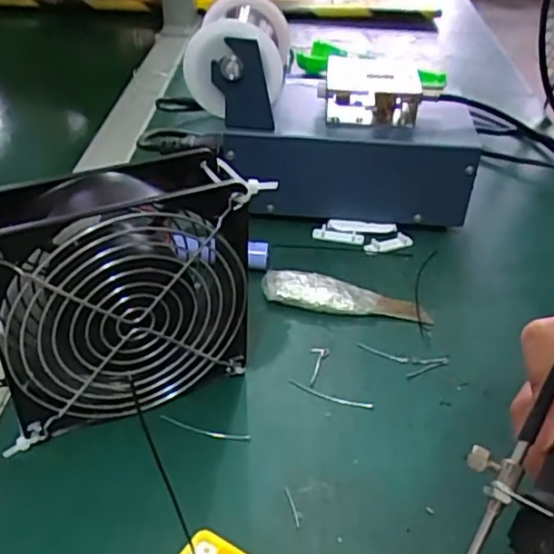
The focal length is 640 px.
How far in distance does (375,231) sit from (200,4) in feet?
1.95

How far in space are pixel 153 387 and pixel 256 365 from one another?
0.07m

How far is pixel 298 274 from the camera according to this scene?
0.41 metres

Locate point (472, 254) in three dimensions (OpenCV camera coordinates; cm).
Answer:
(14.1, -1.6, 46.5)

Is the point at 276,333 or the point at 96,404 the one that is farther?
the point at 276,333

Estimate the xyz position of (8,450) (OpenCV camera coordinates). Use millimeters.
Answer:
(-131, 84, 310)

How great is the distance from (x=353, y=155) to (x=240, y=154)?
0.261ft

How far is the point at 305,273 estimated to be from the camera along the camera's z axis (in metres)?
0.41

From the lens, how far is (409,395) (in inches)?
13.87

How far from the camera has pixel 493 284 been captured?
438 millimetres

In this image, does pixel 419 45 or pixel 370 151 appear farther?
pixel 419 45

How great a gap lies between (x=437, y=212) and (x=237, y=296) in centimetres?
20.9

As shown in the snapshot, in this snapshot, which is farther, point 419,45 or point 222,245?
point 419,45

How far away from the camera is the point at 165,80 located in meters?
0.70

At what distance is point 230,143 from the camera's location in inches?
17.85

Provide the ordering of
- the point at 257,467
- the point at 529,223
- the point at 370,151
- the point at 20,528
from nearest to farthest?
the point at 20,528 → the point at 257,467 → the point at 370,151 → the point at 529,223

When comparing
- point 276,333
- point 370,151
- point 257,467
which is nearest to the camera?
point 257,467

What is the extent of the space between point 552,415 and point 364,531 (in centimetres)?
10.9

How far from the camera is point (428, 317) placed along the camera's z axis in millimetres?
403

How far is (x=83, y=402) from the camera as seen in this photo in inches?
12.29

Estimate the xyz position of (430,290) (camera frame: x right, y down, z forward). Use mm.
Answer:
(102, 9, 428)

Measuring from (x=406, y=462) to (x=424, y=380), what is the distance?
0.194 feet

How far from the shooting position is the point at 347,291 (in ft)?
1.34
